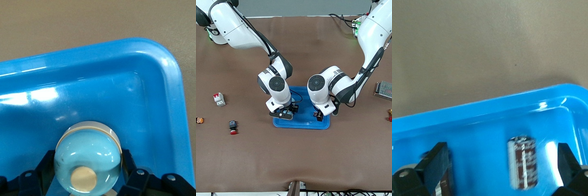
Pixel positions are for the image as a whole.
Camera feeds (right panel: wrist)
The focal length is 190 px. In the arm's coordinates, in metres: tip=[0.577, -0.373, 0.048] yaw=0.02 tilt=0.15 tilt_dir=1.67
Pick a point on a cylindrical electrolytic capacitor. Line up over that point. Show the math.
Cylindrical electrolytic capacitor: pixel (523, 162)
Going straight down, the gripper lands at: (506, 139)
Gap right in the image ~ 0.019 m
Gap up in the image ~ -0.014 m
Image right, in the arm's axes = (cos(yaw), sin(yaw)) = (cos(0.02), sin(0.02)) = (1.000, 0.020)
Image up, in the arm's axes = (-sin(yaw), cos(yaw)) = (-0.020, 1.000)
Move = gap right * image right + gap up * image up = 0.019 * (1.000, 0.020) + (-0.014) * (-0.020, 1.000) = (0.019, -0.014) m
Goal = tip + move = (0.577, -0.373) + (0.019, -0.014) = (0.596, -0.387) m
Distance to move = sqrt(0.019**2 + (-0.014)**2) = 0.024 m
Lined up before moving (within 0.02 m)? 0.024 >= 0.02, so no
